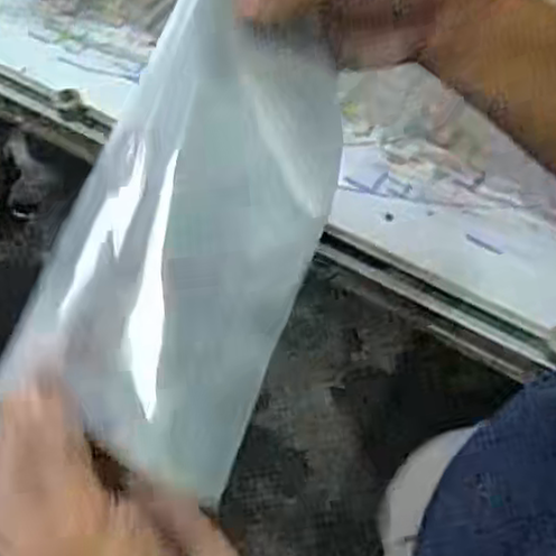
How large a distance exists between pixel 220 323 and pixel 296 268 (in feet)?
0.146

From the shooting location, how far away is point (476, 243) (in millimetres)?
807

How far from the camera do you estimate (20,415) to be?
0.328 meters

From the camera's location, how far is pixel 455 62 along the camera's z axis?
0.435 meters

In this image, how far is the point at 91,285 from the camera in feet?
1.092

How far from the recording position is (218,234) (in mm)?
343

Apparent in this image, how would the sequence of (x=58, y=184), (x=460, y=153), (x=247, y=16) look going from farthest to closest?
1. (x=58, y=184)
2. (x=460, y=153)
3. (x=247, y=16)

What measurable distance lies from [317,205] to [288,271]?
38 millimetres

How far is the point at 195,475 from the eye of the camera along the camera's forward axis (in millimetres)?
313

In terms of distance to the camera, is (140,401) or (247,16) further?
(247,16)

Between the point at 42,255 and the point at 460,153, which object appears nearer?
the point at 460,153

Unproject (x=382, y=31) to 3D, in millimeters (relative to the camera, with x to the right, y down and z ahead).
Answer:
(53, -125, 408)

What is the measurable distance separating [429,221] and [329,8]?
465mm

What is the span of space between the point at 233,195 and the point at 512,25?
0.194 meters

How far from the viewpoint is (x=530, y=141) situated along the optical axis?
1.572 ft

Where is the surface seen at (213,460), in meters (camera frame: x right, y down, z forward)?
(-0.025, 0.071, 0.315)

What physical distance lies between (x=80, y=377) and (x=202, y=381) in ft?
0.161

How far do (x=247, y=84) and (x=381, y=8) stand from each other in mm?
87

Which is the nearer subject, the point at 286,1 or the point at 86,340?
the point at 86,340

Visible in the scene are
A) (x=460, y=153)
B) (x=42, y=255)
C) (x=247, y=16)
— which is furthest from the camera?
(x=42, y=255)

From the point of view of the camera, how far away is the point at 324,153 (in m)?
0.383

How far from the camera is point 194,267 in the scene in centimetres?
33.6

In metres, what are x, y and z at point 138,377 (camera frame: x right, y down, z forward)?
(-0.056, 0.040, 0.322)
